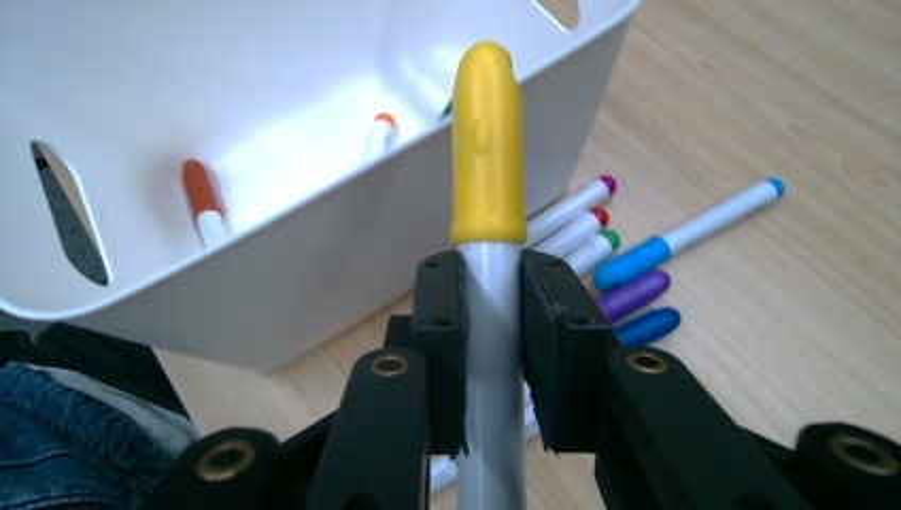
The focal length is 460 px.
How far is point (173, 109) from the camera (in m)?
0.279
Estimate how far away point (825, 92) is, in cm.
32.0
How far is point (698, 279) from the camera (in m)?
0.275
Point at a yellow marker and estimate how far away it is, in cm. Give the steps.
Pixel: (489, 149)
Endpoints: (453, 142), (521, 142)
Span in the image = 521 - 453 = 68 px
Actual span ≈ 1.5 cm
Depth = focal length · actual span / span in the image = 460 · 1.5 / 68 = 10.1 cm
